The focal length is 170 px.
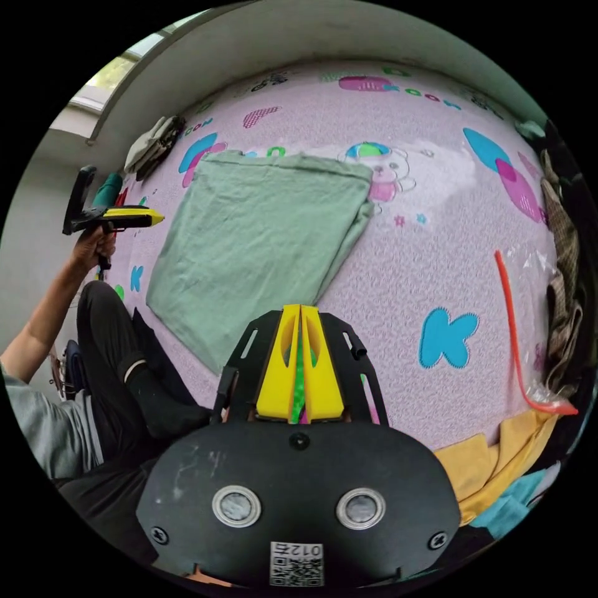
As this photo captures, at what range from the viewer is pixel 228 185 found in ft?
0.895

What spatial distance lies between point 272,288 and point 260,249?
0.063 metres

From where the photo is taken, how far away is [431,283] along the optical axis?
0.194 m

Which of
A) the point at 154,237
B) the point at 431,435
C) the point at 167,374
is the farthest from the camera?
the point at 154,237

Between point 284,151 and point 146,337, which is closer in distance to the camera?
point 284,151

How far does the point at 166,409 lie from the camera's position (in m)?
0.273

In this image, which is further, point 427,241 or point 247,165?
point 247,165

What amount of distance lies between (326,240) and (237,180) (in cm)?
22.4

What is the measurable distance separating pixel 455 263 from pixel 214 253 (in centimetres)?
37.5

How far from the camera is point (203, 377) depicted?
29.7 centimetres

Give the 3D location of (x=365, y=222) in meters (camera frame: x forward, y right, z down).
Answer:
(0.205, 0.084, -0.107)

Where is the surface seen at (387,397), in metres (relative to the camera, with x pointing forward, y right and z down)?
(0.208, 0.123, 0.131)

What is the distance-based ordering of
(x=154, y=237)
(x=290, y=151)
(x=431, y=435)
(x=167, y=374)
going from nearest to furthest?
(x=431, y=435) → (x=290, y=151) → (x=167, y=374) → (x=154, y=237)

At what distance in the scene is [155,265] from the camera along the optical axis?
334 millimetres

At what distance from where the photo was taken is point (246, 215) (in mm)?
261

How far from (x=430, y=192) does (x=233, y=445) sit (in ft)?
1.108

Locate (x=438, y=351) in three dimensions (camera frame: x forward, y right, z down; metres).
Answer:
(0.190, 0.188, 0.063)

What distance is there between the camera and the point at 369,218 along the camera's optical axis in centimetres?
21.8

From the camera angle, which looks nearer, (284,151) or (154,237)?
(284,151)

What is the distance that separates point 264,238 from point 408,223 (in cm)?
21.2

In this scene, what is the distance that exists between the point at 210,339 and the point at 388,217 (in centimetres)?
33.3

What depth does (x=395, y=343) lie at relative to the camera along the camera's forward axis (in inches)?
8.18

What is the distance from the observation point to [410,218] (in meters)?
0.201
